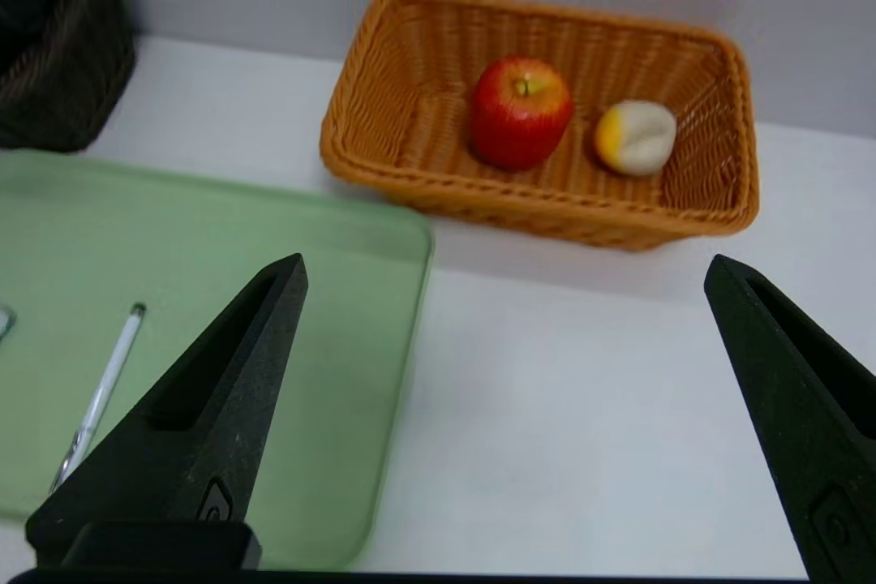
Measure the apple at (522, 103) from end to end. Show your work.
Actual span ≈ 8.4 cm
Edges: (492, 164), (543, 62)
Span in the image = √((543 − 492)² + (164 − 62)²) = 114 px
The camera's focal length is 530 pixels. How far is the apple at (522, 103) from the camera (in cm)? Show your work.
Distance = focal length × actual span / span in the image = 530 × 8.4 / 114 = 39.1 cm
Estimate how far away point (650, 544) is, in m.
0.328
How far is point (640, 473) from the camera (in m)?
0.347
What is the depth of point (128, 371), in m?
0.367
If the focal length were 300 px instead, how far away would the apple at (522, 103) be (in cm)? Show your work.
Distance = focal length × actual span / span in the image = 300 × 8.4 / 114 = 22.1 cm
